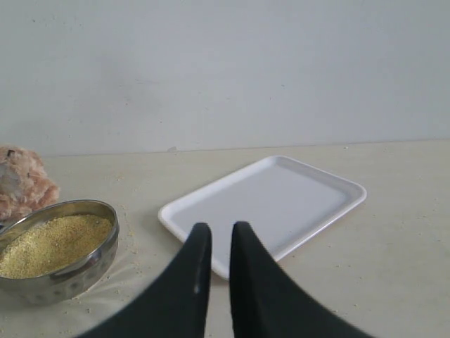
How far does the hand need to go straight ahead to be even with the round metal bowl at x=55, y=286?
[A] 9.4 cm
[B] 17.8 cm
B

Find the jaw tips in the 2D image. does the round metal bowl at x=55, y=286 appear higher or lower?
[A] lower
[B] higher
A

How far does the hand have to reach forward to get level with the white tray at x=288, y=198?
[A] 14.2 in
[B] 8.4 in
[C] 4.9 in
A

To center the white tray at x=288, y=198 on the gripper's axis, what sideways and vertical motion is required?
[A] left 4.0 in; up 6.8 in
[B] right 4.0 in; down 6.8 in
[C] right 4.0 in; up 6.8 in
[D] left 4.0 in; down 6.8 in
B

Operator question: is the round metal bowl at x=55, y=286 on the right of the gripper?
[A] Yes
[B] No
B

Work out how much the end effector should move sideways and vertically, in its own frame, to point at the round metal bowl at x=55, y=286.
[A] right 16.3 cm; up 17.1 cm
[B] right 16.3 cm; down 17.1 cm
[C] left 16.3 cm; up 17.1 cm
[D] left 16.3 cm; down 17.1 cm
D

